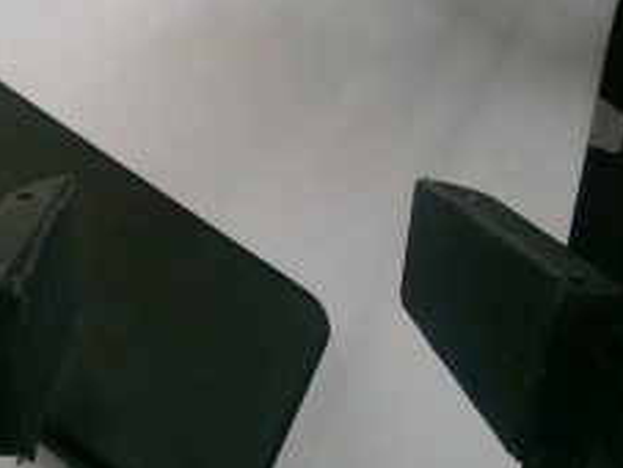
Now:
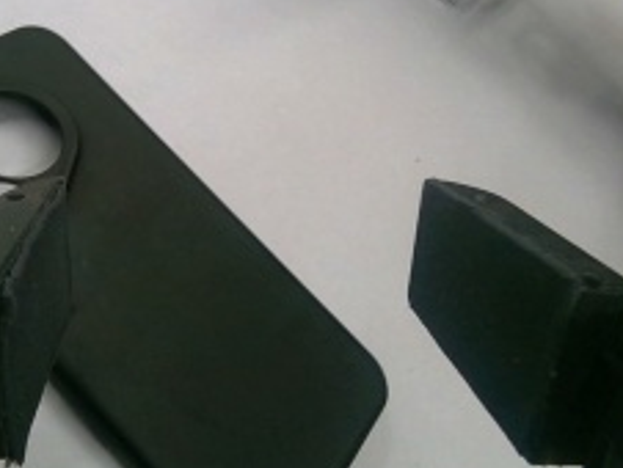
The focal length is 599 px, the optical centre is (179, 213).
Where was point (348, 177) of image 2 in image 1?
[262, 114]
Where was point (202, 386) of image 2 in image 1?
[129, 361]
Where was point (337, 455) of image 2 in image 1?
[282, 399]
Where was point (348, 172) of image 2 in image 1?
[261, 108]
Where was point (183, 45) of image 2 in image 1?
[64, 12]
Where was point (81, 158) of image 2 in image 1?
out of view
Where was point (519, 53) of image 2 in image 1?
out of view
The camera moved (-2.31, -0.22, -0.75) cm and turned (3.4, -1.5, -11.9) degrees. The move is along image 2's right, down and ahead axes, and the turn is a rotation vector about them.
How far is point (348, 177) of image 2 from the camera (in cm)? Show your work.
Same point in image 1: (262, 114)
Lens distortion: small
Without the rotation = (262, 114) rotated by (-3.4, 1.5, 11.9) degrees = (292, 170)
Disparity in x = 292 - 348 = -56 px
Pixels from centre = 292 - 179 = 113 px
Depth = (focal length * move right - pixels from centre * move ahead) / disparity = (599 * (-2.31) - 113 * (-0.75)) / (-56) = (-1383.69 - (-84.75)) / (-56) = -1298.94 / (-56) = 23.2 cm
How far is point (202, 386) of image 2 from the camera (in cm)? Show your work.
Same point in image 1: (129, 361)
Lens distortion: small
Without the rotation = (129, 361) rotated by (-3.4, 1.5, 11.9) degrees = (110, 386)
Disparity in x = 110 - 202 = -92 px
Pixels from centre = 110 - 179 = -69 px
Depth = (focal length * move right - pixels from centre * move ahead) / disparity = (599 * (-2.31) - (-69) * (-0.75)) / (-92) = (-1383.69 - 51.75) / (-92) = -1435.44 / (-92) = 15.6 cm
